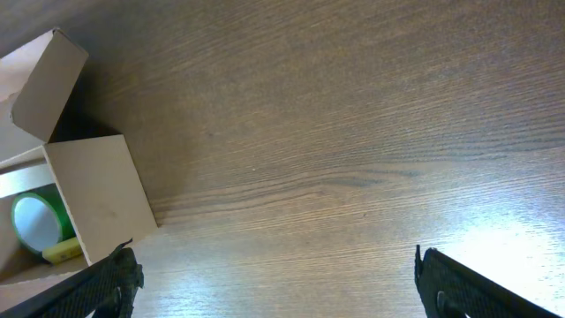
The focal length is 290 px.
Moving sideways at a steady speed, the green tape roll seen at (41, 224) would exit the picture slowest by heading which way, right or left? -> right
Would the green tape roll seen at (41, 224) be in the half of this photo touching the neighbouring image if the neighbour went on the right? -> no
